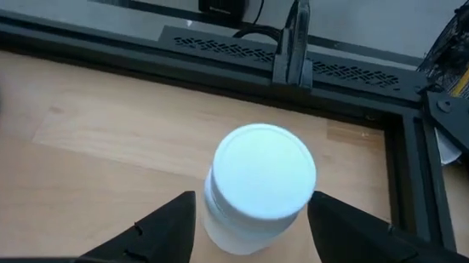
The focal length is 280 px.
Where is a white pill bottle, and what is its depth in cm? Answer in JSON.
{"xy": [260, 184], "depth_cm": 9.2}
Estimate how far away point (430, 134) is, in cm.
16.8
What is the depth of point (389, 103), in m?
0.18
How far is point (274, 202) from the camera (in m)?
0.09
